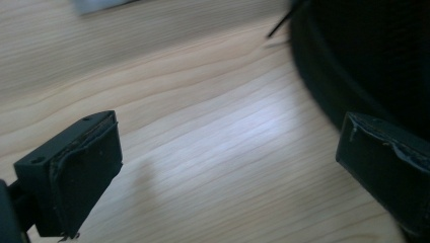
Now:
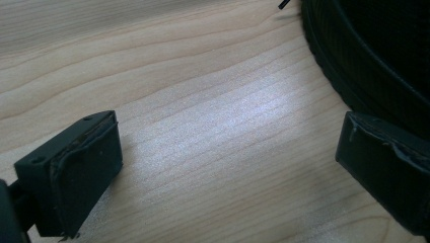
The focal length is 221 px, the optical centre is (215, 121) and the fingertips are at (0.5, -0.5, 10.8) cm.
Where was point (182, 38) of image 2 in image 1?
[179, 71]
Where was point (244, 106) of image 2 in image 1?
[235, 131]
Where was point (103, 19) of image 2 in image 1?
[111, 57]
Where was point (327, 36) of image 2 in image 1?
[311, 63]
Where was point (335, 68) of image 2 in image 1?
[320, 92]
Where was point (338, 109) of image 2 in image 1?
[325, 130]
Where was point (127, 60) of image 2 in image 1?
[131, 92]
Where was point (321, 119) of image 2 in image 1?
[308, 141]
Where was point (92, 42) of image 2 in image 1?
[101, 78]
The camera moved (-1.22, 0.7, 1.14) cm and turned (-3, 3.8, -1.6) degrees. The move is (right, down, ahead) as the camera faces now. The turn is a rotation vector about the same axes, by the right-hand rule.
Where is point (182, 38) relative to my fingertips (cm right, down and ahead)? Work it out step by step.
Match in image 1: (179, 71)
Lens distortion: small
With the camera's turn undone = (179, 71) rotated by (3, -3.8, 1.6) degrees = (165, 57)
Shift in y = 57 - 38 = 19 px
Pixels from centre = 57 - 121 = -64 px
Depth = (focal length * move down - pixels from centre * move ahead) / shift = (221 * 0.7 - (-64) * 1.14) / 19 = (154.7 - (-72.96)) / 19 = 227.66 / 19 = 12.0 cm
Right of the camera = (x - centre x) * depth / focal length = (182 - 215) * 12.0 / 221 = -1.8 cm
Down from the camera = (y - centre y) * depth / focal length = (38 - 121) * 12.0 / 221 = -4.5 cm
From the fingertips = (right, down, depth) - fingertips = (-1.8, -4.5, 12.0) - (0.5, -0.5, 10.8) = (-2.3, -4.0, 1.2) cm
Would closing now pinch that exact spot? no
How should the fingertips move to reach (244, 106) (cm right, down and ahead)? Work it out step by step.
Match in image 1: (235, 131)
Lens distortion: small
With the camera's turn undone = (235, 131) rotated by (3, -3.8, 1.6) degrees = (220, 120)
Shift in x = 220 - 244 = -24 px
Pixels from centre = 220 - 215 = 5 px
Depth = (focal length * move right - pixels from centre * move ahead) / shift = (221 * (-1.22) - 5 * 1.14) / (-24) = (-269.62 - 5.7) / (-24) = -275.32 / (-24) = 11.5 cm
Right of the camera = (x - centre x) * depth / focal length = (244 - 215) * 11.5 / 221 = 1.5 cm
Down from the camera = (y - centre y) * depth / focal length = (106 - 121) * 11.5 / 221 = -0.8 cm
From the fingertips = (right, down, depth) - fingertips = (1.5, -0.8, 11.5) - (0.5, -0.5, 10.8) = (1.0, -0.3, 0.7) cm
Would closing now pinch that exact spot? maybe
